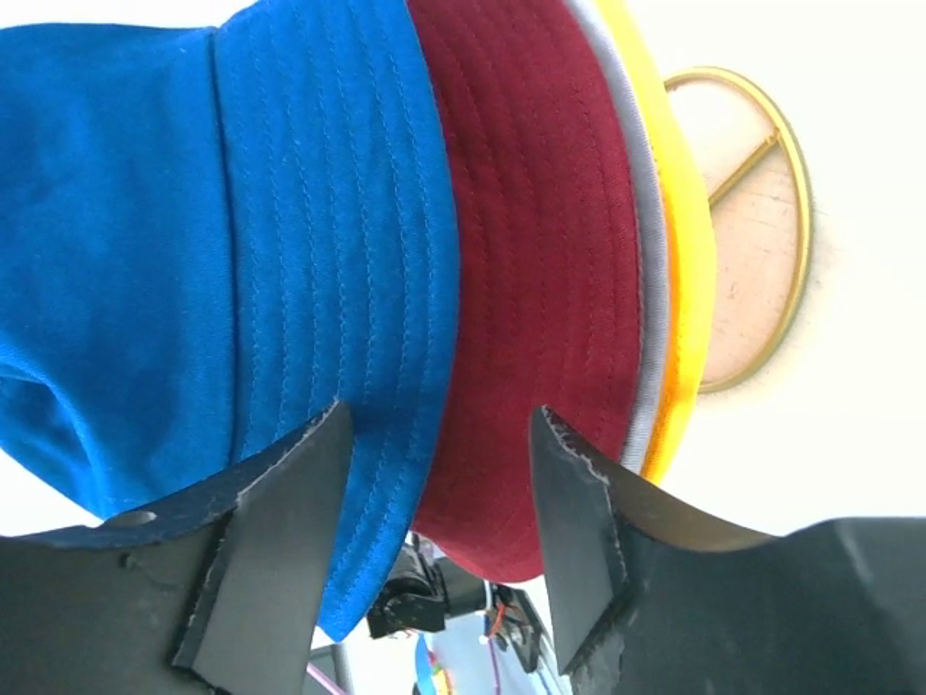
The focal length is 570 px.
is the blue hat at [229, 259] to the right of the robot's gripper? Write 1 for yes and 0 for no.
Answer: 0
From the gripper, is the dark red hat at [525, 104] toward the right or left edge of the image?
Answer: right
The dark red hat at [525, 104] won't move. To reach it, does the blue hat at [229, 259] go up or down in the image?
Answer: up
Would a 3in advance of the gripper leave its fingertips short of the spot where they're even with the dark red hat at [525, 104]? Write 1 for yes and 0 for no.
Answer: 0
If the gripper moves 2in straight forward, do its fingertips overshoot the position level with the blue hat at [229, 259]? Write 1 for yes and 0 for no.
Answer: 1
